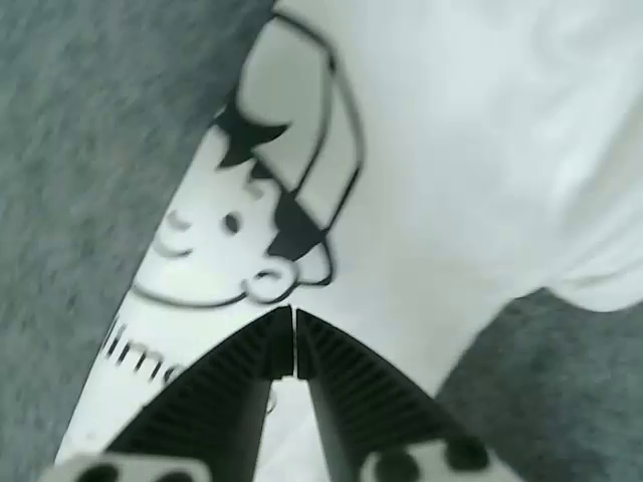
Measured from the camera, the spot at (472, 415) is 19.3 cm away.
Of the spot at (314, 55) and the spot at (456, 290), the camera is farther from the spot at (456, 290).
The range from the camera to the spot at (149, 188) is 17.9 cm.
In this image, the depth of the spot at (272, 19) is roughly 15.7 cm.
Measured from the camera, the closer of the spot at (347, 348) and the spot at (598, 206) is the spot at (347, 348).
As the crow flies, the spot at (314, 55) to the spot at (456, 290) is 10.5 cm.
